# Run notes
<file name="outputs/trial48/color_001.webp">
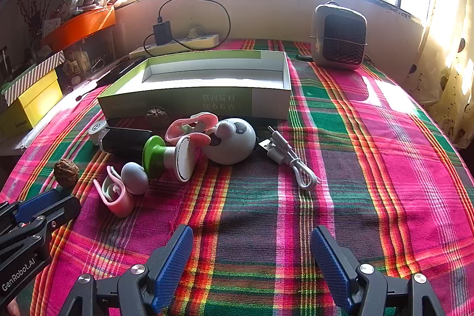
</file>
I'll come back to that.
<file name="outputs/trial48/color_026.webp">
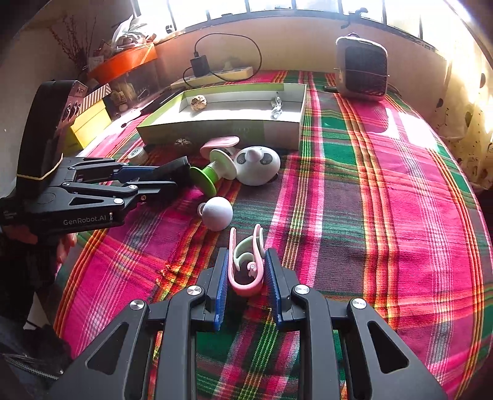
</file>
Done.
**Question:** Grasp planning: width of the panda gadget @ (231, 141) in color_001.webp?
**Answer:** Roughly 34mm.

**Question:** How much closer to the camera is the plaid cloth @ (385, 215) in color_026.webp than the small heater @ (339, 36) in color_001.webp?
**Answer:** 147mm.

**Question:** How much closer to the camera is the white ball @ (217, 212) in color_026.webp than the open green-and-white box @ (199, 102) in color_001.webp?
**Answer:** 58mm.

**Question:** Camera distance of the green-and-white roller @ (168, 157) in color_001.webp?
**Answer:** Roughly 134mm.

